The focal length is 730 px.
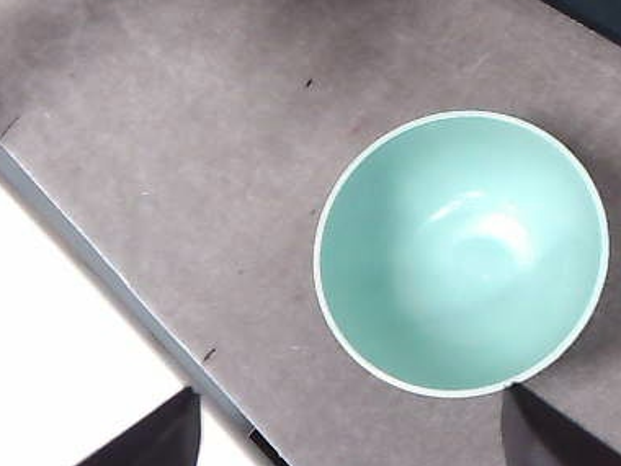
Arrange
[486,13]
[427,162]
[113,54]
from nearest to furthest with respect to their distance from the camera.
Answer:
[427,162] < [486,13] < [113,54]

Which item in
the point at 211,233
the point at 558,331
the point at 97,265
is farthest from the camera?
the point at 97,265

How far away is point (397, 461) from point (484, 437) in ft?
0.13

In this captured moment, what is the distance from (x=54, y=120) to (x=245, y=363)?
0.22 meters

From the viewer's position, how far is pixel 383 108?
391 millimetres

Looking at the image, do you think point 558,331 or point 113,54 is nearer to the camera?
point 558,331

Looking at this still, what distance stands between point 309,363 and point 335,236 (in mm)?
77

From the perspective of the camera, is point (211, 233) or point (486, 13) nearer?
point (486, 13)

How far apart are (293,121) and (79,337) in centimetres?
17.1

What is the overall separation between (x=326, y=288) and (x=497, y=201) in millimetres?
93

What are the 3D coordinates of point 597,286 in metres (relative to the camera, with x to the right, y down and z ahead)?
(0.103, 0.019, 0.260)

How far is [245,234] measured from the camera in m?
0.40

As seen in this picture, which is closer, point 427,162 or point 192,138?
point 427,162

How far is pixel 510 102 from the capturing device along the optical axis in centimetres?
36.3

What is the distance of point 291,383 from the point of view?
14.32 inches

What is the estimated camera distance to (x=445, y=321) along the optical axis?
0.33m

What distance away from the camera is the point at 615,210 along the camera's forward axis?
32.9 cm

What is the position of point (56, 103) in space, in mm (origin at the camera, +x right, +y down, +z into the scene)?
(-163, -83, 484)

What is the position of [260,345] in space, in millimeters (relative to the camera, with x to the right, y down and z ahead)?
(-25, 57, 376)

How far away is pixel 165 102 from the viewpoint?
0.45 metres

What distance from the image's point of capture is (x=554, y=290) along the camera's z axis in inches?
12.17

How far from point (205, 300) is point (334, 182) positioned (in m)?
0.09

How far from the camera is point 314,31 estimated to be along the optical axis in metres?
0.42
